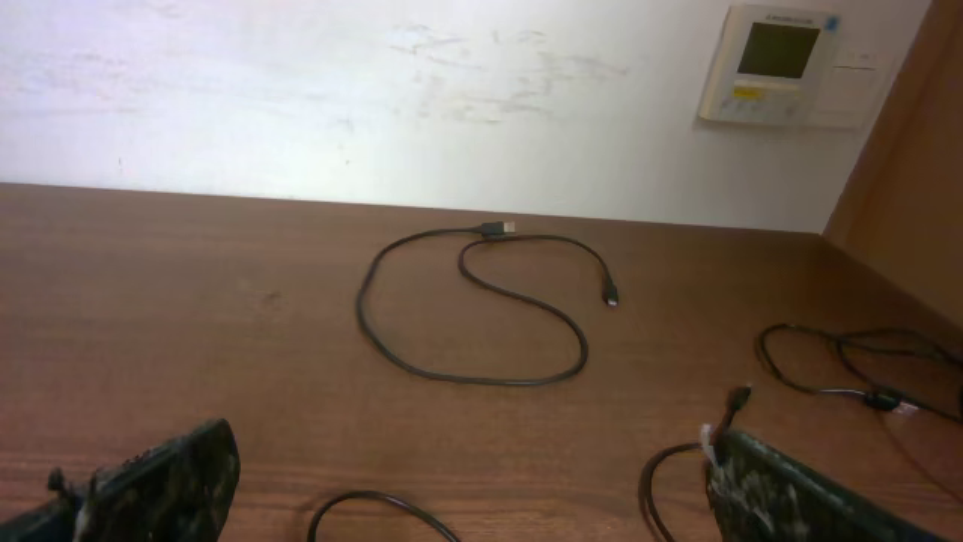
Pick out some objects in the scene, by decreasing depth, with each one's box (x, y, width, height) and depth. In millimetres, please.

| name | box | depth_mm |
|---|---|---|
| black usb cable | [355, 221, 263, 166] | 561 |
| white wall thermostat | [700, 5, 140, 120] | 554 |
| black usb cable | [757, 324, 206, 99] | 375 |
| black usb cable | [638, 385, 113, 157] | 361 |

